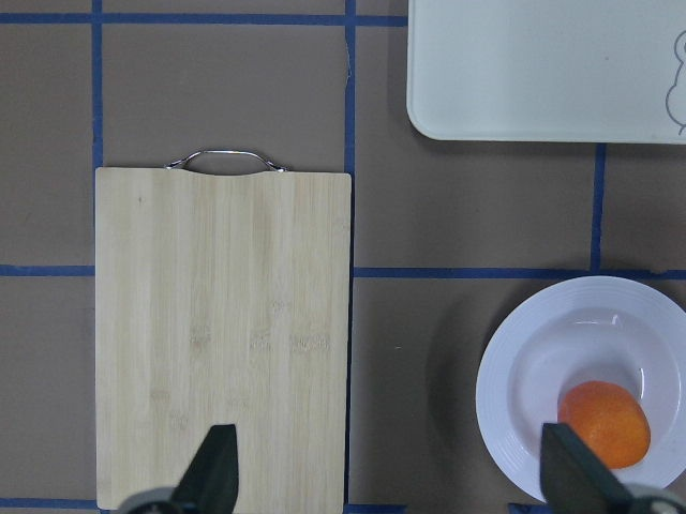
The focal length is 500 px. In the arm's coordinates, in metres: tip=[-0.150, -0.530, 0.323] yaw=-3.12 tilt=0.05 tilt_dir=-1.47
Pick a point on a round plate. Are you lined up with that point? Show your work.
Round plate: pixel (608, 329)
Going straight down, the gripper lands at: (360, 298)
Gap right in the picture ≈ 0.237 m
Gap up in the picture ≈ -0.029 m
Picture right, in the arm's axes = (cos(yaw), sin(yaw)) = (cos(-3.12), sin(-3.12)) = (-1.000, -0.022)
Picture up, in the arm's axes = (-sin(yaw), cos(yaw)) = (0.022, -1.000)
Move = gap right × picture right + gap up × picture up = 0.237 × (-1.000, -0.022) + (-0.029) × (0.022, -1.000) = (-0.238, 0.024) m
Target = tip + move = (-0.150, -0.530) + (-0.238, 0.024) = (-0.388, -0.506) m
Length of the move = √((-0.238)² + 0.024²) = 0.239 m
Lined up (within 0.02 m)? 0.239 ≥ 0.02, so no
